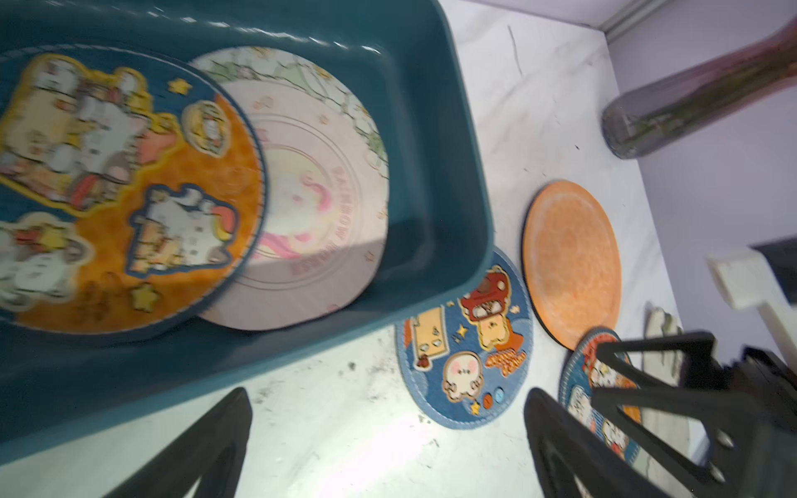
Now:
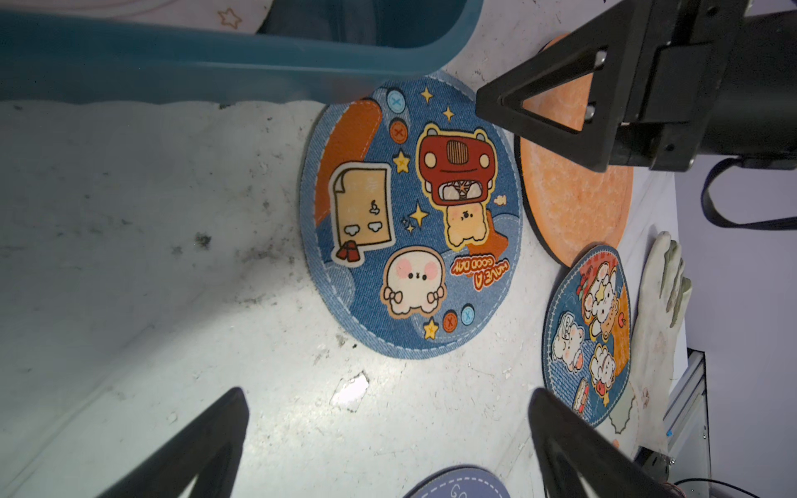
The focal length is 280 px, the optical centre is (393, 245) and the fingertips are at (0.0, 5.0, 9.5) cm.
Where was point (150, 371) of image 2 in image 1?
[329, 442]
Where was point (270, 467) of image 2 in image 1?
out of view
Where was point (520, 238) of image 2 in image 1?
[532, 333]
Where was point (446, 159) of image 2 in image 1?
[476, 290]
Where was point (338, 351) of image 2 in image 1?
[419, 426]
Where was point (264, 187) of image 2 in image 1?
[378, 330]
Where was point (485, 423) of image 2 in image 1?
[519, 477]
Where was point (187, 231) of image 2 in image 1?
[345, 361]
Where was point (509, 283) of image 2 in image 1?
[527, 368]
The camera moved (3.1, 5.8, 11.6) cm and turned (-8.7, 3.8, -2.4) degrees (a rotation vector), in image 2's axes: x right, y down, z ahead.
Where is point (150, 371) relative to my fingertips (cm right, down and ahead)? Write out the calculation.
Match in image 1: (329, 442)
Lens distortion: small
Without the rotation = (329, 442) rotated by (8.7, -3.8, 2.4) degrees = (309, 384)
Shift in x = 309 - 150 = 159 px
Pixels from centre = 309 - 393 = -84 px
Depth = (focal length × move right - pixels from centre × move ahead) / shift = (280 × 3.1 - (-84) × 11.6) / 159 = (868 - (-974.4)) / 159 = 1842.4 / 159 = 11.6 cm
Right of the camera ≈ -10.1 cm
Down from the camera ≈ 4.9 cm
Offset = (right, down, depth) - fingertips = (-10.1, 4.9, 11.6) - (0.0, 5.0, 9.5) = (-10.1, -0.1, 2.1) cm
If I closed now, would that point be between the fingertips? no
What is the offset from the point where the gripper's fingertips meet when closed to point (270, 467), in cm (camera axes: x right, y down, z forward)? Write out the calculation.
Match in image 1: out of view, so can't triangulate
Depth by eye ≈ 13.9 cm
Right of the camera ≈ -6.1 cm
Down from the camera ≈ 10.4 cm
Offset = (right, down, depth) - fingertips = (-6.1, 10.4, 13.9) - (0.0, 5.0, 9.5) = (-6.1, 5.4, 4.4) cm
If I closed now, would that point be between the fingertips? no
